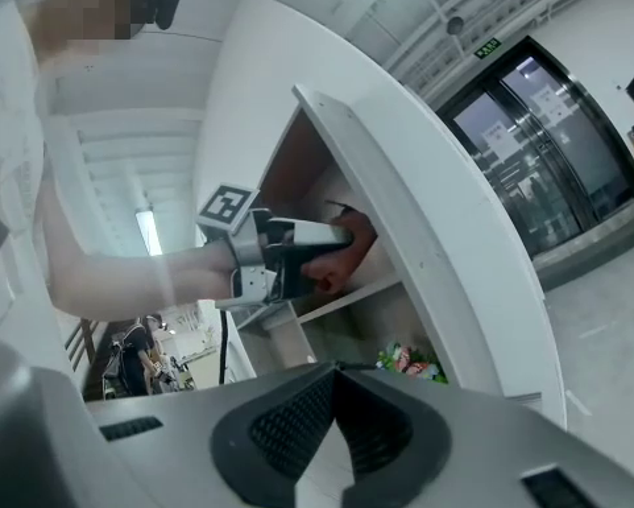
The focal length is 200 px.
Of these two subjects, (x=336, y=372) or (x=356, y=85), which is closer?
(x=336, y=372)

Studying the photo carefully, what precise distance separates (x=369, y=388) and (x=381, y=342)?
1.214 feet

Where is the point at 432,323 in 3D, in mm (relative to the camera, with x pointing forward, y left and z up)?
(172, -115, -70)

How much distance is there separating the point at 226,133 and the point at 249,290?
1126 mm

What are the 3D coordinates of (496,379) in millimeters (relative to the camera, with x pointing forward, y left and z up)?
(195, -263, -186)

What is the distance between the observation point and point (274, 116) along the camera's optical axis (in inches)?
22.53

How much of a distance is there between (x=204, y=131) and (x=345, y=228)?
5.839ft

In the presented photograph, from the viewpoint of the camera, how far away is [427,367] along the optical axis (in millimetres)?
217

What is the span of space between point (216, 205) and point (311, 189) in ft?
0.946

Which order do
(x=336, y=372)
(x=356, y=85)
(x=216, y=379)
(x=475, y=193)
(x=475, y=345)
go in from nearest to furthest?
(x=336, y=372), (x=475, y=345), (x=475, y=193), (x=356, y=85), (x=216, y=379)

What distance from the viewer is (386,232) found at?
198 mm

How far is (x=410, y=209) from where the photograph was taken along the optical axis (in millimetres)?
256

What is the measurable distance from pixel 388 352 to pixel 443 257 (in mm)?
191

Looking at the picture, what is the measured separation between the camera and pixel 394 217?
21.8 centimetres

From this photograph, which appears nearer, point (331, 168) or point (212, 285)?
point (212, 285)

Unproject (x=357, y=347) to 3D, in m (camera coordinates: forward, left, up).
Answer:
(0.418, -0.091, -0.214)

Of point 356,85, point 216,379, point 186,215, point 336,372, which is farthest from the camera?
point 186,215

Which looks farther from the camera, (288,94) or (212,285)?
(288,94)

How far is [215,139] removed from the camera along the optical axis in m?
1.150

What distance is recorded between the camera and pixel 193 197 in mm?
2198

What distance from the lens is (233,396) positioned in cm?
6.5

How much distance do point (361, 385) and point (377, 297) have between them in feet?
1.095

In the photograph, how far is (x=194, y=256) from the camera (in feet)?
0.707
